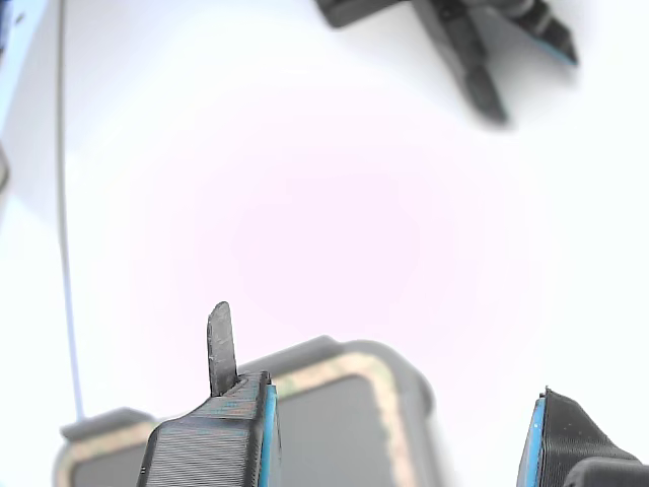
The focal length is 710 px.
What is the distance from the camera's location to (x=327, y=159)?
0.463 metres

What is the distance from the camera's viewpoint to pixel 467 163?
42.5 centimetres

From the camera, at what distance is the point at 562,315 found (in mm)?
375

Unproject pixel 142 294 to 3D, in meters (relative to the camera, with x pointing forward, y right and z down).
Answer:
(0.480, -0.137, 0.025)

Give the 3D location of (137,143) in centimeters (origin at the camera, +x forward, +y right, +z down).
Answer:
(53.2, -15.9, -9.3)

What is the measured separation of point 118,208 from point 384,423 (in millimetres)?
292

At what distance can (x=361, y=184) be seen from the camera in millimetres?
447

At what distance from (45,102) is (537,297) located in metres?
0.486

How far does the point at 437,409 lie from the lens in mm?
383

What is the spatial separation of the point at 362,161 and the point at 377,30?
109 millimetres

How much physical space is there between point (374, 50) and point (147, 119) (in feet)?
0.630

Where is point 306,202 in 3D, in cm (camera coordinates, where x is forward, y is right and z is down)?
(45.7, -1.9, -3.7)

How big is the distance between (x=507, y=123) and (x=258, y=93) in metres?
0.188

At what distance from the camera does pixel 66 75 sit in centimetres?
60.2

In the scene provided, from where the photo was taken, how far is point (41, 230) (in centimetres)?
54.5

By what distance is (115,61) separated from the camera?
0.580 m

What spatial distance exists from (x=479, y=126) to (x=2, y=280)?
0.412 meters

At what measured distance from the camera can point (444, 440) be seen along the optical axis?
37.5 centimetres
